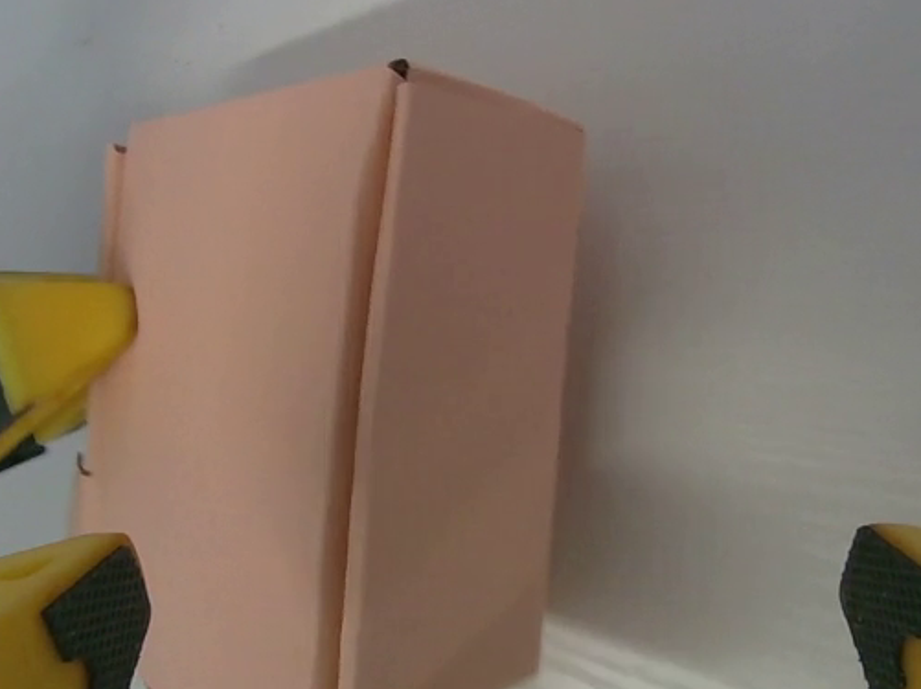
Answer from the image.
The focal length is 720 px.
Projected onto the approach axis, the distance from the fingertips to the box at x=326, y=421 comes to 0.018 m.
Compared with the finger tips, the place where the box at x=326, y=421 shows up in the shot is higher.
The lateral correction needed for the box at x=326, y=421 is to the left.
